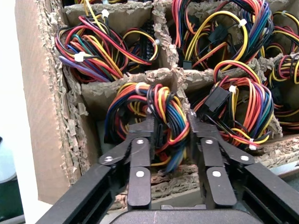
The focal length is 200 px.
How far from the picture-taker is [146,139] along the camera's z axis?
0.112 m

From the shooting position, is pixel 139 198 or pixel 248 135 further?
pixel 248 135

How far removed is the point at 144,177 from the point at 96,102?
11.7 centimetres

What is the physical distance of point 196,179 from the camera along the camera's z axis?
5.99 inches

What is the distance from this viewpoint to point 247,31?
182 mm

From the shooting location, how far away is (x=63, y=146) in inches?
5.43

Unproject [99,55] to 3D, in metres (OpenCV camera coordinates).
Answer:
(-0.041, -0.046, 0.169)

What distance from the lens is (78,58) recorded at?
0.483ft

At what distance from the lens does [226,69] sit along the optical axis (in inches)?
7.82

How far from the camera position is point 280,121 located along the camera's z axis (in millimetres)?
248

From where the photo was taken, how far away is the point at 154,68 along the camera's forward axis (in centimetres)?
21.0

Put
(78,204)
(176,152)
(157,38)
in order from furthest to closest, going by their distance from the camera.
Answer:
(157,38) > (176,152) > (78,204)

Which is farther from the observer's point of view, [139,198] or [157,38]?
[157,38]

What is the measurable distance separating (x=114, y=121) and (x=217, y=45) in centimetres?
14.4

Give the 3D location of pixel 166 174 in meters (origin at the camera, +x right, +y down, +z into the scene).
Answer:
(0.013, 0.046, 0.149)

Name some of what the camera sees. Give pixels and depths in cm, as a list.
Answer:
- cardboard crate (46,116): 16.0 cm

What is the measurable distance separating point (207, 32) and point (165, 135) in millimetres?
140

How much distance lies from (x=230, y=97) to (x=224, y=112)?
1.7cm
